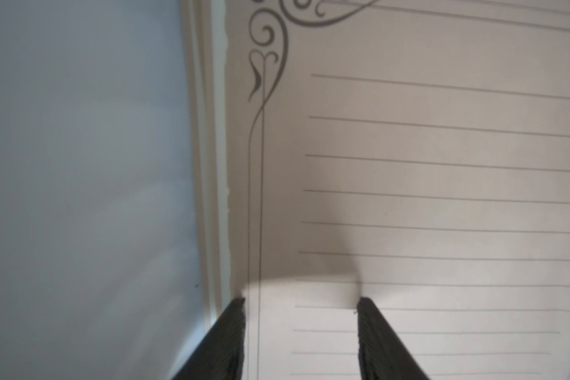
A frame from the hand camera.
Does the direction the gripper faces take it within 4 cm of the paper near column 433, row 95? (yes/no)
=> no
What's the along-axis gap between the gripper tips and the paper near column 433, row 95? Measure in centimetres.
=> 1.8 cm
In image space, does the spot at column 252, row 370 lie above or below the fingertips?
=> below
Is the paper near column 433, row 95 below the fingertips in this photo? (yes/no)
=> no
